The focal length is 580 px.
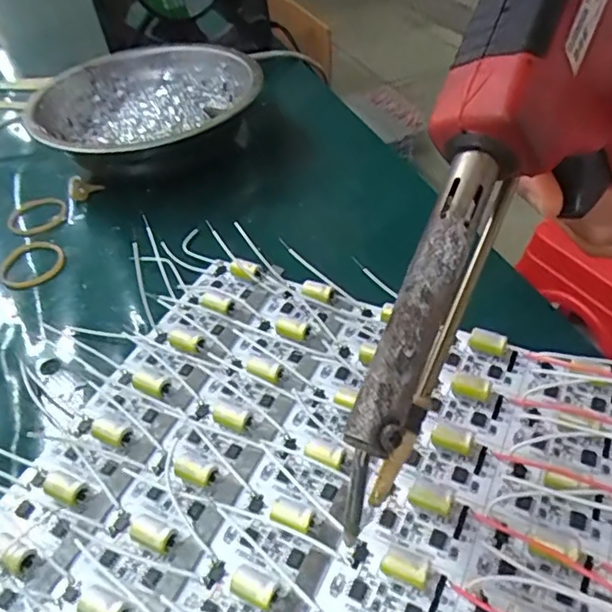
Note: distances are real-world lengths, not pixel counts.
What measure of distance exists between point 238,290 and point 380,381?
0.392 ft

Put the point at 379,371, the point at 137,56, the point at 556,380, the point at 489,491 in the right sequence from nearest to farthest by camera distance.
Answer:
the point at 379,371 → the point at 489,491 → the point at 556,380 → the point at 137,56

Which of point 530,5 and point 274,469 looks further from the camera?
point 274,469

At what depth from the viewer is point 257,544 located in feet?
0.564

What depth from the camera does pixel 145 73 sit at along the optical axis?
36.6 cm

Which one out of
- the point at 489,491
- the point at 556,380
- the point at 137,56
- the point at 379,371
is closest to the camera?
the point at 379,371

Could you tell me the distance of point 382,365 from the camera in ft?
0.470

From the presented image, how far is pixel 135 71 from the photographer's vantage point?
14.31 inches

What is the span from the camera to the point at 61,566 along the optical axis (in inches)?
6.72

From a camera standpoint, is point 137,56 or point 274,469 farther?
point 137,56

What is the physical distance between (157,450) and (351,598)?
0.261ft

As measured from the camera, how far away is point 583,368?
205mm

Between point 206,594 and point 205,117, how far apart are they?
0.858 feet

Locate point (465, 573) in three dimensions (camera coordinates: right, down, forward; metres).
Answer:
(0.045, 0.075, 0.163)

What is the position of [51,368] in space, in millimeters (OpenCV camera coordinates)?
(-102, 25, 233)

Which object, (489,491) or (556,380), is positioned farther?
(556,380)

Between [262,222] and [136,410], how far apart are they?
0.119 m

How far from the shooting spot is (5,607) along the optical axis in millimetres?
165

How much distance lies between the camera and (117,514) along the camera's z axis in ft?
0.596

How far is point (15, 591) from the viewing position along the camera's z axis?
16.7 cm

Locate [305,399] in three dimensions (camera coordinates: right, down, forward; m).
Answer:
(0.000, 0.034, 0.207)

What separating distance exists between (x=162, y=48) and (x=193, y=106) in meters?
0.052

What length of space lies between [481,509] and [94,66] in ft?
1.085
